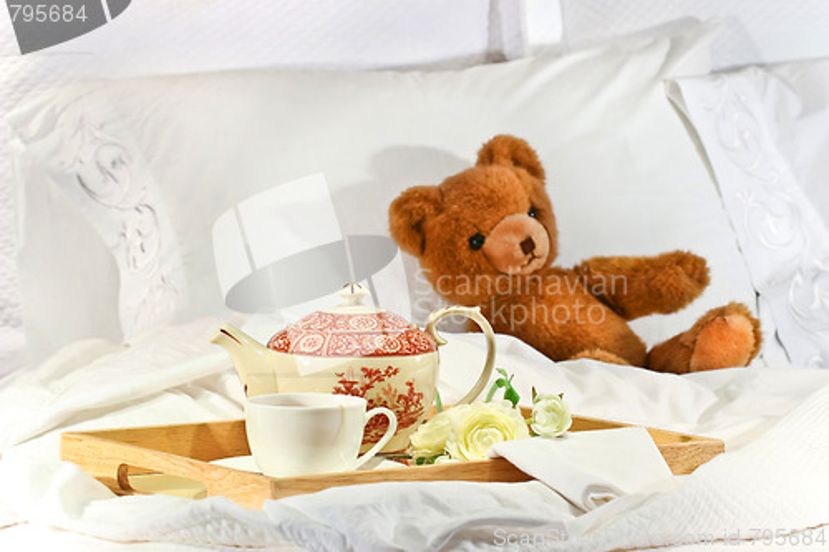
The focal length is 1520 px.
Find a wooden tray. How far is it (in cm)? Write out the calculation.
Position in the image: (251, 486)
Edges: (62, 456), (723, 446)
Size in the image = √((723 - 62)² + (456 - 446)²) = 661 px
Actual size ≈ 50.7 cm
Depth = focal length · actual size / size in the image = 1520 · 50.7 / 661 = 116.6 cm
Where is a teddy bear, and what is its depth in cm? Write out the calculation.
Position in the image: (546, 297)
Edges: (397, 198), (745, 363)
Size in the image = √((745 - 397)² + (363 - 198)²) = 385 px
Actual size ≈ 44.8 cm
Depth = focal length · actual size / size in the image = 1520 · 44.8 / 385 = 176.9 cm
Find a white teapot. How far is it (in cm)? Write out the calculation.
Position in the image: (355, 360)
Edges: (213, 340), (491, 370)
Size in the image = √((491 - 213)² + (370 - 340)²) = 280 px
Actual size ≈ 22.1 cm
Depth = focal length · actual size / size in the image = 1520 · 22.1 / 280 = 120.0 cm
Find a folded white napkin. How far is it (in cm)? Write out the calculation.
Position in the image: (589, 463)
Edges: (489, 456), (669, 468)
Size in the image = √((669 - 489)² + (468 - 456)²) = 180 px
Actual size ≈ 13.1 cm
Depth = focal length · actual size / size in the image = 1520 · 13.1 / 180 = 110.6 cm
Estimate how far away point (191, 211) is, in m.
1.783
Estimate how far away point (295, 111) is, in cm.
187.3
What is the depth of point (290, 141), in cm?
183.1
